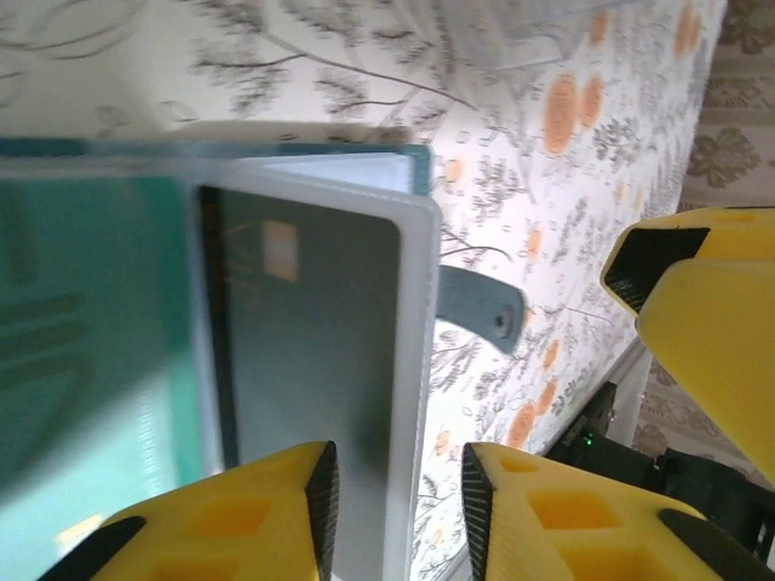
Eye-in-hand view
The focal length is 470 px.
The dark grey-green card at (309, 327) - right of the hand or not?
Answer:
no
